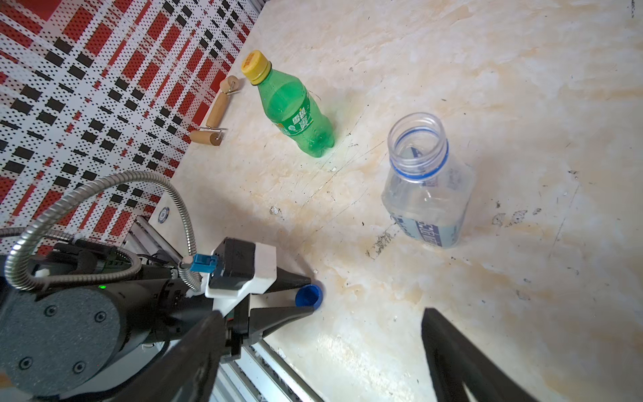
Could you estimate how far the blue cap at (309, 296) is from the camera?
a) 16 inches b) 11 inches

b

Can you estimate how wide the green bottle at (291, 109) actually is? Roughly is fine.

2 inches

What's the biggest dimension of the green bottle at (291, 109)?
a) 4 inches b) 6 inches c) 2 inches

b

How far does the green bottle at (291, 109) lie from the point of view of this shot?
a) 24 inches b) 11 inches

b

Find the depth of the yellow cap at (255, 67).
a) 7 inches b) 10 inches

b

